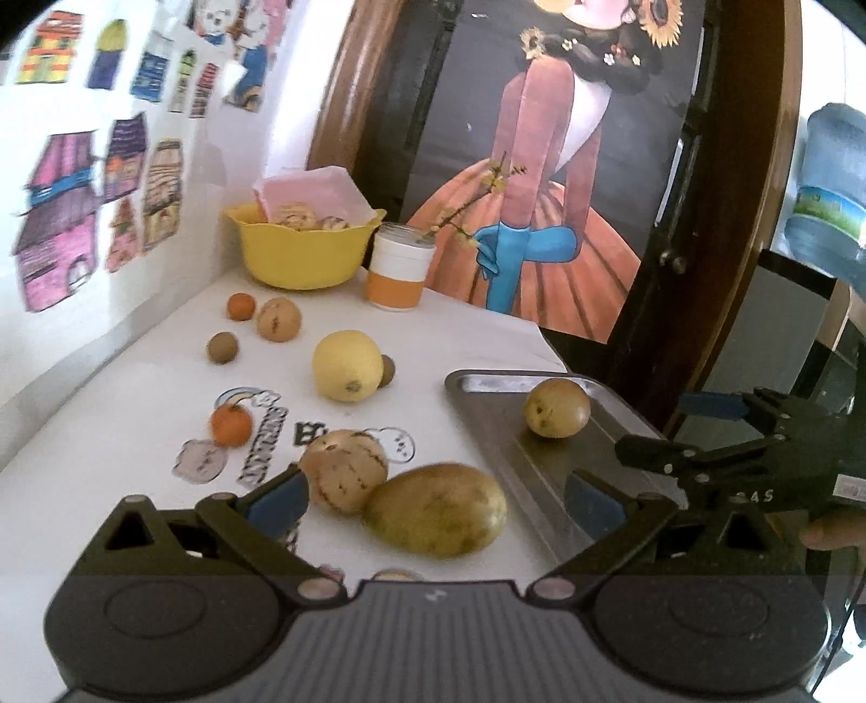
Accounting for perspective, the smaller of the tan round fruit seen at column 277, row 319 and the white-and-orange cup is the tan round fruit.
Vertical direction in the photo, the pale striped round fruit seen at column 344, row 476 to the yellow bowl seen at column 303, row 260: up.
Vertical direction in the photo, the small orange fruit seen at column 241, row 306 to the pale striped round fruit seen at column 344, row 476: down.
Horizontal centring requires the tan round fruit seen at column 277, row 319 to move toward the right.
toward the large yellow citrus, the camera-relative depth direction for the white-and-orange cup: closer
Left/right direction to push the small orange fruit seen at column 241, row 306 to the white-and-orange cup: right.
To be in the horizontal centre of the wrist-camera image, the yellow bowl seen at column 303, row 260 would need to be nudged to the right.
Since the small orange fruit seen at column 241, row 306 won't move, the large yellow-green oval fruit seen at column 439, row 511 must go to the left in the image to meet it.
